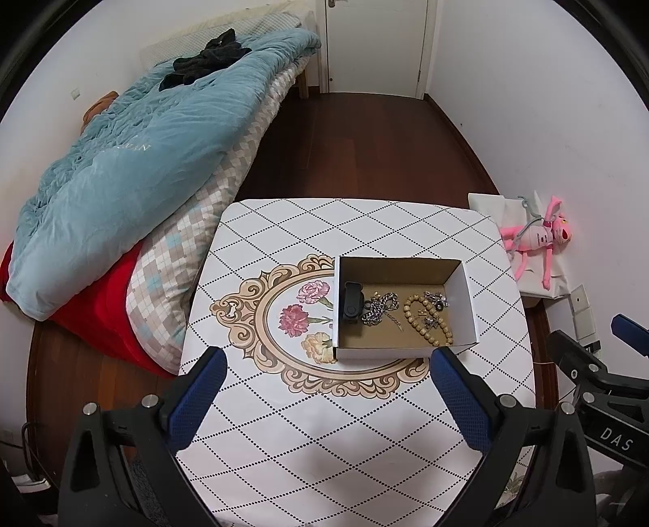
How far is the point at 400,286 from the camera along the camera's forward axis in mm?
362

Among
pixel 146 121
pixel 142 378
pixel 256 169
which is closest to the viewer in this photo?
pixel 146 121

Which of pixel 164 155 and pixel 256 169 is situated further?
pixel 256 169

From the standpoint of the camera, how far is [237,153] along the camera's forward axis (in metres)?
0.562

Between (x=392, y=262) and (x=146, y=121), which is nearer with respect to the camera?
(x=392, y=262)

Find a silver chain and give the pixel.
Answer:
[379, 309]

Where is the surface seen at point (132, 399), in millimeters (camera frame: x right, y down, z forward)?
(-718, 459, 620)

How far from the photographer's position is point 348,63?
1462mm

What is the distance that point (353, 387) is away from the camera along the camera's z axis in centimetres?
29.6

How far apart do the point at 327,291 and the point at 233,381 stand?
187 millimetres

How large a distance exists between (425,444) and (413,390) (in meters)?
0.080

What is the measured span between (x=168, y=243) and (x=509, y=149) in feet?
4.331

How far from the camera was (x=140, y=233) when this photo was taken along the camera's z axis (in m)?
0.344

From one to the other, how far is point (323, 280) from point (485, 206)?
0.749 meters

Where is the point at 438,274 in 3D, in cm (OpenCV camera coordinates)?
(16.1, -0.1, 33.5)

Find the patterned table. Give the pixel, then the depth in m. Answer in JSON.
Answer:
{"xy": [325, 438], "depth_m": 0.264}

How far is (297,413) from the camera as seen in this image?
28.0 cm

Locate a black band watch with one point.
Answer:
[352,303]

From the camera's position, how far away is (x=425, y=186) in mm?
1109

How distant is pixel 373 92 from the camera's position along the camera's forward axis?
5.589 ft

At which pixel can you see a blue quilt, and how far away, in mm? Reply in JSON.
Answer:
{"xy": [134, 162], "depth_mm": 315}

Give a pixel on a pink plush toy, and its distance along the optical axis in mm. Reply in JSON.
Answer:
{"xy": [536, 239], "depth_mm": 617}

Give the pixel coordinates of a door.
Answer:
(377, 41)
